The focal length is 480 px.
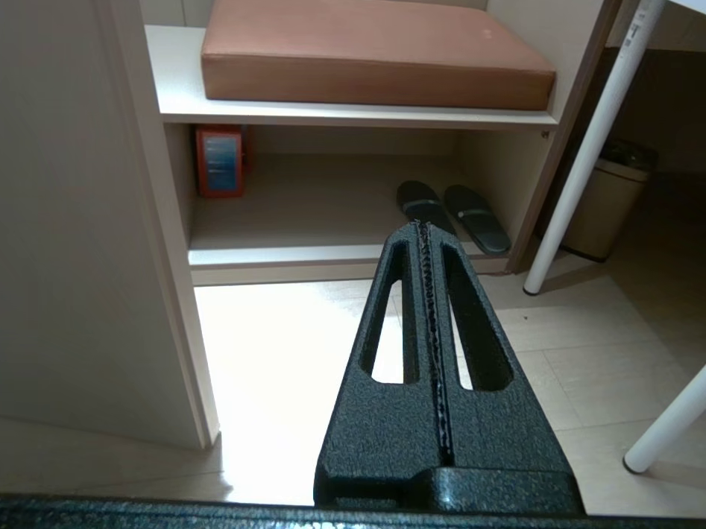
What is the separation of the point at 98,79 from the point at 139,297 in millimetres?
269

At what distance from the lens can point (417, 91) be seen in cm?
93.7

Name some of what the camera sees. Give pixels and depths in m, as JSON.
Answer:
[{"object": "floor", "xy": [602, 354], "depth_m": 1.057}, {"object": "small red box", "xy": [220, 162], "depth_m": 1.229}]

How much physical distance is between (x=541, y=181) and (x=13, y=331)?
101.2cm

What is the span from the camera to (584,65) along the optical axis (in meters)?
0.906

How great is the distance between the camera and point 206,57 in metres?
0.854

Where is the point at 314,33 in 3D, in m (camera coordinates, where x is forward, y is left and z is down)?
(0.960, 0.075, -0.457)

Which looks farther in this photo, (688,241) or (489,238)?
(688,241)

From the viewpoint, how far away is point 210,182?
1268 millimetres

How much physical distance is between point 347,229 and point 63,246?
740mm

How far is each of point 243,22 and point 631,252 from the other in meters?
1.148

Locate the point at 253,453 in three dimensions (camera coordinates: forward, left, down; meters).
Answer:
(0.847, 0.174, 0.330)

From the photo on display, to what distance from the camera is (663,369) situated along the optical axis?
103.1 centimetres

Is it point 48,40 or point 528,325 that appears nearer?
point 48,40

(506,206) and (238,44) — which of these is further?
(506,206)

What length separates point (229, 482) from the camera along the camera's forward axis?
2.658 ft

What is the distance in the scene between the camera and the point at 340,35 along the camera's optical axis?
0.967 metres

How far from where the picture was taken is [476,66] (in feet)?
3.038
